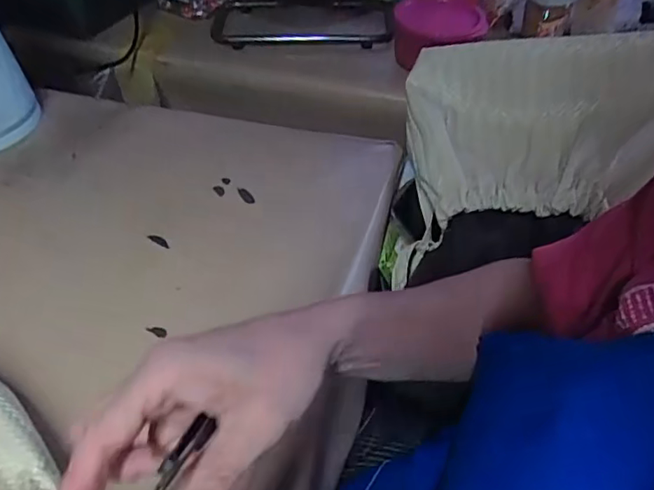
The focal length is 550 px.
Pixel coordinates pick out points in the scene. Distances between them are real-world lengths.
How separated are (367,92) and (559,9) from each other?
12.10 inches

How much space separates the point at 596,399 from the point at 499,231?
31.8cm

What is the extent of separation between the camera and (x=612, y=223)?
0.313 meters

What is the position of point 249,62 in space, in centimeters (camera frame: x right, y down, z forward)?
(-12.0, -28.3, 85.5)

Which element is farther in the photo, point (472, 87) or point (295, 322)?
point (472, 87)

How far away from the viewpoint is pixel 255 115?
0.849m

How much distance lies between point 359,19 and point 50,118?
0.551 meters

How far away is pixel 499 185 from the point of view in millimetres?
551

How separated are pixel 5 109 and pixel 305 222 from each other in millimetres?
386

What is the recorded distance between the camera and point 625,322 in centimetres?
24.4

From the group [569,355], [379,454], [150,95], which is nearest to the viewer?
[569,355]

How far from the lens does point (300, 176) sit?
0.627m

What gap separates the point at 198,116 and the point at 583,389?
56.4 cm

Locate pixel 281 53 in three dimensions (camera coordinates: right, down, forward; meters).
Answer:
(-0.073, -0.303, 0.869)

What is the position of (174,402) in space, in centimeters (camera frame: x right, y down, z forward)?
(-6.8, 7.0, 24.8)

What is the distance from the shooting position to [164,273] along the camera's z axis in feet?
1.678

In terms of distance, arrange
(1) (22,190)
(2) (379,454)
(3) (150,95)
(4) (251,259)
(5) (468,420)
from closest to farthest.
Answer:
1. (5) (468,420)
2. (2) (379,454)
3. (4) (251,259)
4. (1) (22,190)
5. (3) (150,95)

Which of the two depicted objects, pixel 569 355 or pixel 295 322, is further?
pixel 295 322

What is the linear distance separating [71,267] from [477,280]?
401 millimetres

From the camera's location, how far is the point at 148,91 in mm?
889

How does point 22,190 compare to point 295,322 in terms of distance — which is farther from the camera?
point 22,190

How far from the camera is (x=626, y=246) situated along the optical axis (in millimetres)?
292

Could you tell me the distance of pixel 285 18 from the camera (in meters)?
0.940
